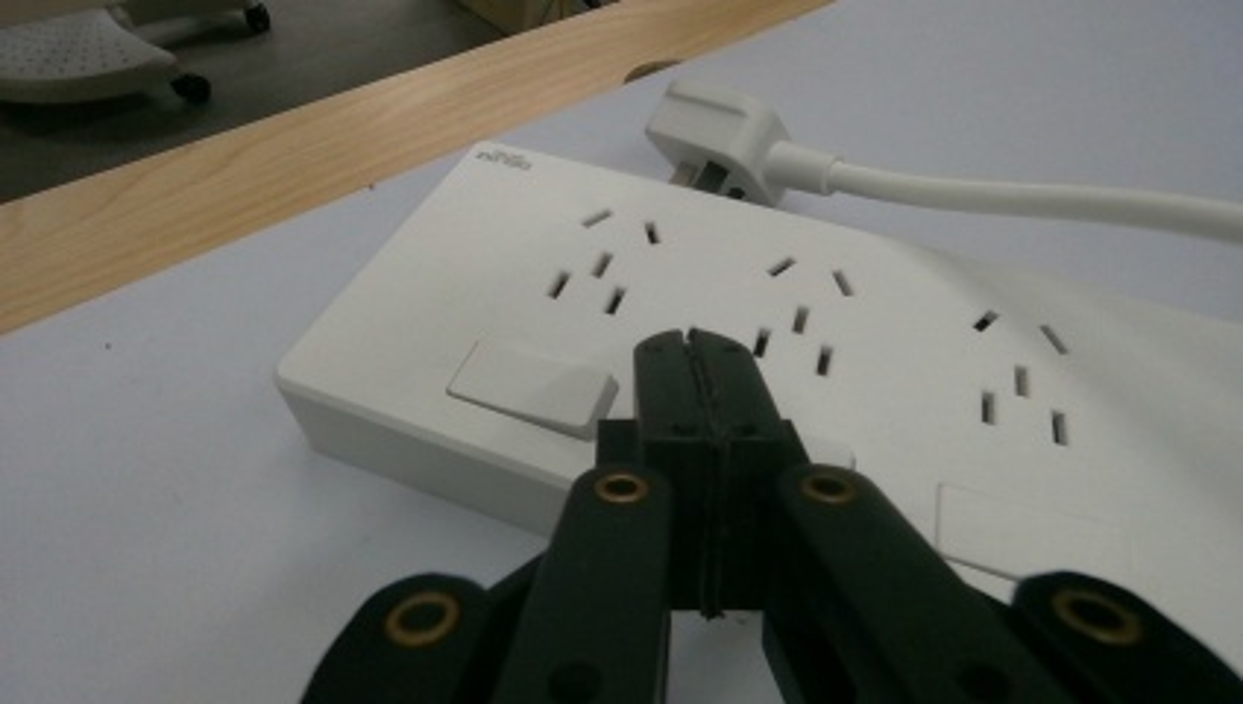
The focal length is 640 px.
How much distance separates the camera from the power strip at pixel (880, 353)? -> ~0.127 m
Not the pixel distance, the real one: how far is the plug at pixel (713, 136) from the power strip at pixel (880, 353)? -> ~0.071 m
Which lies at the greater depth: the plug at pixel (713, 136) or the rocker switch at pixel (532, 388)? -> the plug
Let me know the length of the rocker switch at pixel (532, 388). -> ~0.029 m
